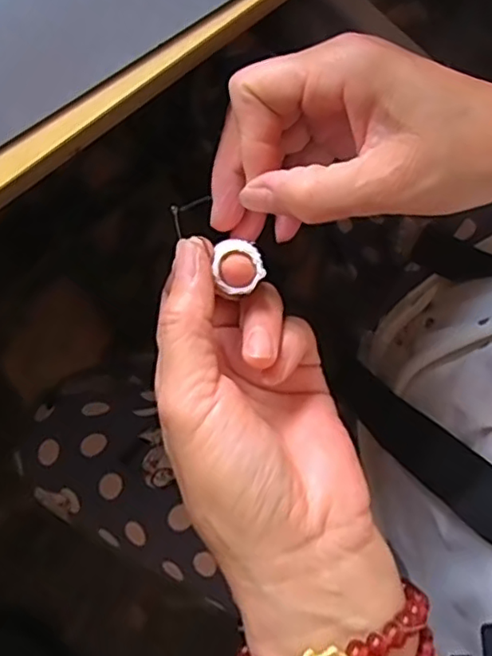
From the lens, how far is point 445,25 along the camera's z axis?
102.7 centimetres

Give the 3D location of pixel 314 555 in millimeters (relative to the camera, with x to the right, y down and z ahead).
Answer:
(23, 73, 241)

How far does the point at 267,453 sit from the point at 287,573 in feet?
0.125

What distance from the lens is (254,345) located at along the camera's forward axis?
245mm

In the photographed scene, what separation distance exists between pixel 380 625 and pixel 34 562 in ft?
3.080

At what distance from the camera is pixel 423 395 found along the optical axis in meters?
0.401

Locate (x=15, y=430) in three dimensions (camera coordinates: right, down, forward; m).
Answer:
(-0.380, 0.149, 1.067)

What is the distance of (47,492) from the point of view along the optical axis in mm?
543

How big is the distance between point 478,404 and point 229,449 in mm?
181

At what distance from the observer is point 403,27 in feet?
3.381

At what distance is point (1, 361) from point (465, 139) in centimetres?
99.2

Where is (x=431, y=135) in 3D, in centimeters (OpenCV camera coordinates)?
(6.6, -7.0, 20.6)

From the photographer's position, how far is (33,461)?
1.793ft

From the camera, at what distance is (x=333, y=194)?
0.218 meters

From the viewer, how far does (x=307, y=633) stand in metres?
0.238

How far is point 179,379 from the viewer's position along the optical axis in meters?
0.235

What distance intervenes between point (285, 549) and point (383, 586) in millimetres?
41

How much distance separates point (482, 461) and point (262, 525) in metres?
0.164
